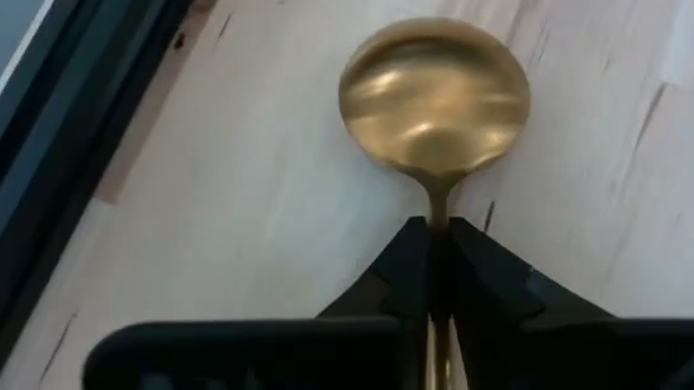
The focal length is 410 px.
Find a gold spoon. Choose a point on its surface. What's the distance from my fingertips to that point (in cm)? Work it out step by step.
Where the fingertips would meet: at (438, 238), depth ≈ 11.0 cm
Gold spoon: at (435, 84), depth ≈ 9.2 cm
Ahead = object depth − fingertip depth = 9.2 − 11.0 = -1.8 cm
Right of the fingertips ≈ -0.2 cm
Down from the fingertips ≈ -3.7 cm
Total distance = √(ahead² + right² + down²) = √((-1.8)² + (-0.2)² + (-3.7)²) = 4.1 cm
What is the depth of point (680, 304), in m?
0.093
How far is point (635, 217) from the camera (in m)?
0.096
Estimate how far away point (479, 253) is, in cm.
8.2
